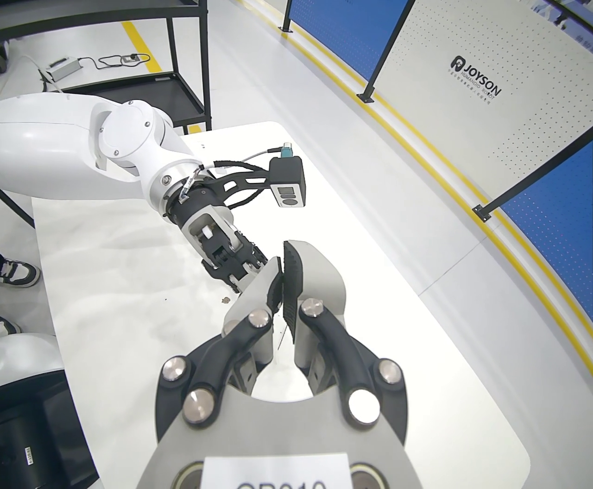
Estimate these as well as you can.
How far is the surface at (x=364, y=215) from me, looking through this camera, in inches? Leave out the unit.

56.7

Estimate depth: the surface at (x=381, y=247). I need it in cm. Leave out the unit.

135.1

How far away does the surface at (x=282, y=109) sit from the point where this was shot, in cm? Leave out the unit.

179.4

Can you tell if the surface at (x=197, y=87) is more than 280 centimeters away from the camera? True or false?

false

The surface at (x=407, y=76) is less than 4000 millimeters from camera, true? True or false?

true

